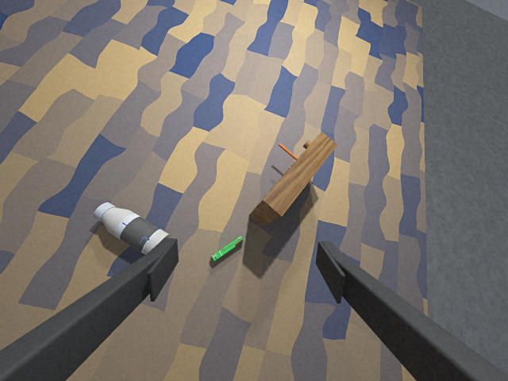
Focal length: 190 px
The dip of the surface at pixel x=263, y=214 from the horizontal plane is 90 deg.
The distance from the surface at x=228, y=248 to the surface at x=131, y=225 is 0.157 m.
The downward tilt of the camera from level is 69 deg.
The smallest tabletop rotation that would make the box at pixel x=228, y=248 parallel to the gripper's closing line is 35 deg.
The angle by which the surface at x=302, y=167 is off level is 0 deg.
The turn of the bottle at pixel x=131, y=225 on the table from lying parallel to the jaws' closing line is 29 deg.
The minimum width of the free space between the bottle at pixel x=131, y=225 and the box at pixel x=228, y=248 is 0.079 m.
